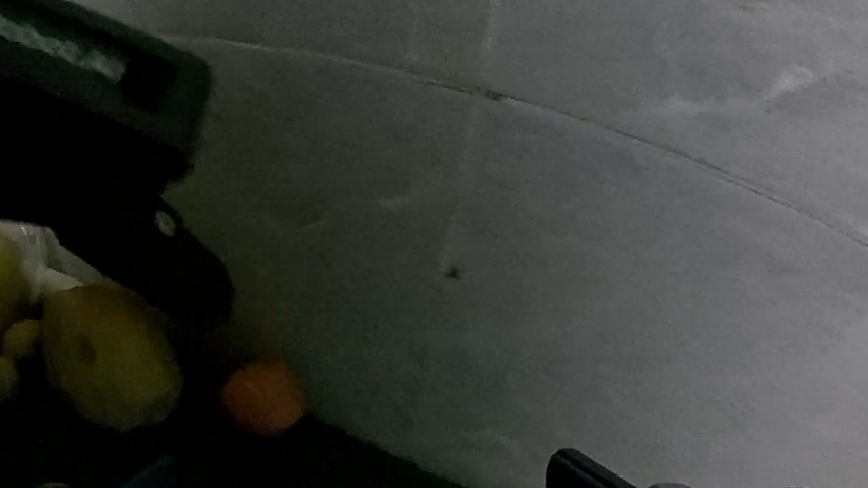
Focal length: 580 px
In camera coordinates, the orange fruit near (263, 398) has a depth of 20.6 cm.
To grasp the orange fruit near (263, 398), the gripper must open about 2.9 cm.
